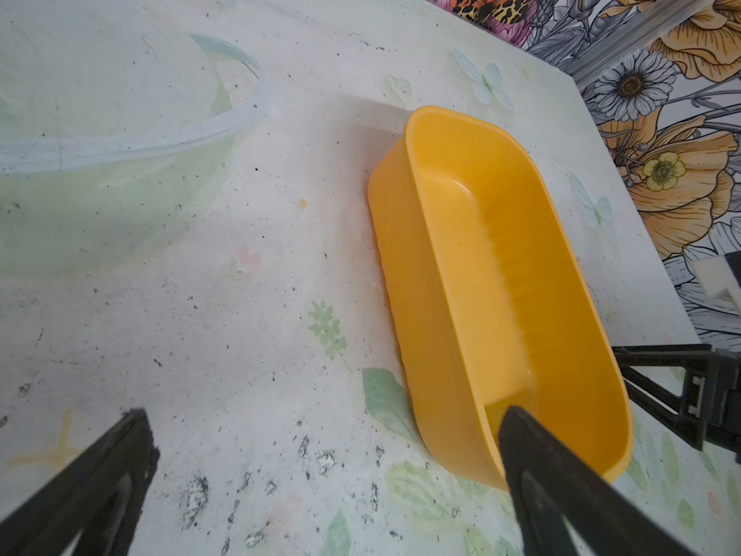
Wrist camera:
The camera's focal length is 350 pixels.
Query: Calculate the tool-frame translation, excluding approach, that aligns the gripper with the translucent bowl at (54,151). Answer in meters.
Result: Move 0.145m left and 0.040m up.
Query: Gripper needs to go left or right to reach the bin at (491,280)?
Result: Pretty sure it's right.
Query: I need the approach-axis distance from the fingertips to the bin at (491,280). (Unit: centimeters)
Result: 21.2cm ahead.
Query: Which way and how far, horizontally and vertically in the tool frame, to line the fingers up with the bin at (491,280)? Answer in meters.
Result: Move the gripper 0.147m right and 0.097m down.
